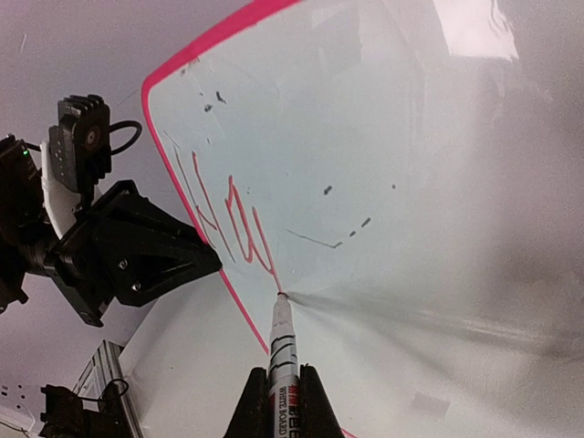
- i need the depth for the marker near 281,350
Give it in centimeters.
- 10 cm.
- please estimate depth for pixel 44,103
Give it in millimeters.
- 351 mm.
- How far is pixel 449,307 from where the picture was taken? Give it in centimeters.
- 7 cm.
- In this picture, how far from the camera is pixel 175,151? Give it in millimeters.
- 146 mm.
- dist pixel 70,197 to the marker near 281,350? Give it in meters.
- 0.16 m.
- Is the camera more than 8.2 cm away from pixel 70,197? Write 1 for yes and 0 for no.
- 1
